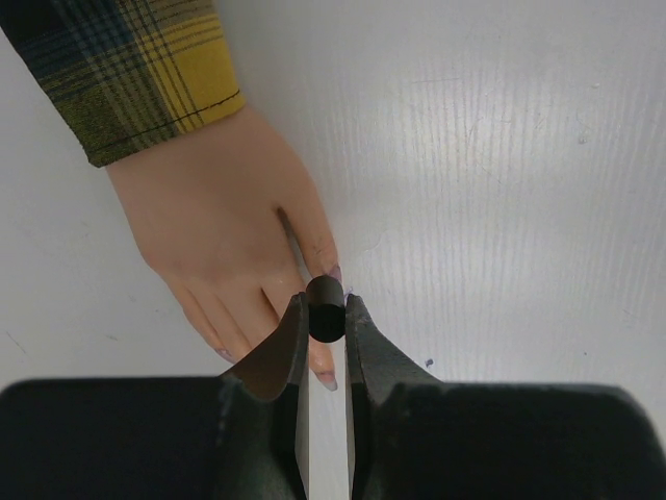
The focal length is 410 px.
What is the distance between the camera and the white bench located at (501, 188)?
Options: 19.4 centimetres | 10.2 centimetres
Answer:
19.4 centimetres
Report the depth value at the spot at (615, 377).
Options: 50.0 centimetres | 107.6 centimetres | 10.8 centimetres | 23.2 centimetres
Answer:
23.2 centimetres
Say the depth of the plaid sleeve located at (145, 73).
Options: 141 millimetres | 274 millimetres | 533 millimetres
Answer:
141 millimetres
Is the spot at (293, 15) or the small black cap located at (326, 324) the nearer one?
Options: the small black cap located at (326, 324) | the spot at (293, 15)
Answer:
the small black cap located at (326, 324)
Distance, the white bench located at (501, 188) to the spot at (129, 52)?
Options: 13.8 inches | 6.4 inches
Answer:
6.4 inches
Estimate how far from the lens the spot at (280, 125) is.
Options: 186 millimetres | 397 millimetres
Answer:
186 millimetres
